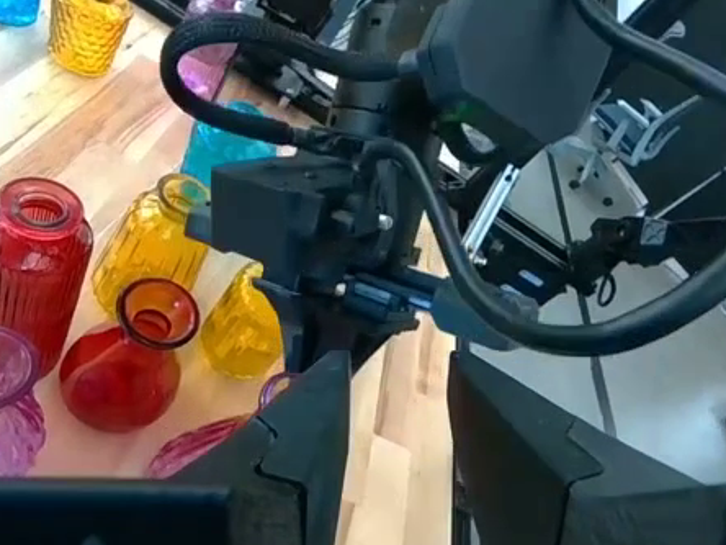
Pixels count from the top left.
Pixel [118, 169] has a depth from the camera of 20.1 in.
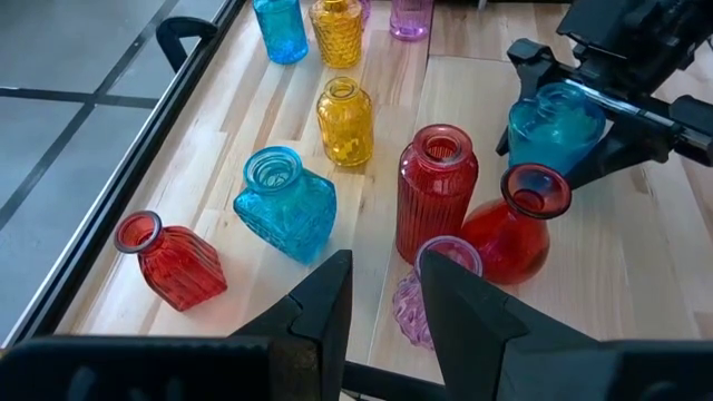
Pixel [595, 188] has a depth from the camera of 13.5 in.
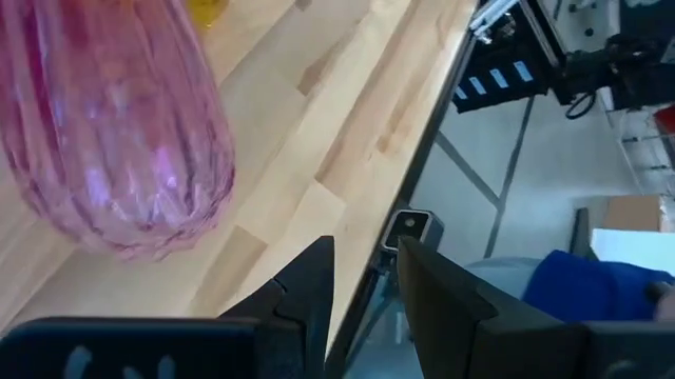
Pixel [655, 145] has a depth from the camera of 145.5 in.
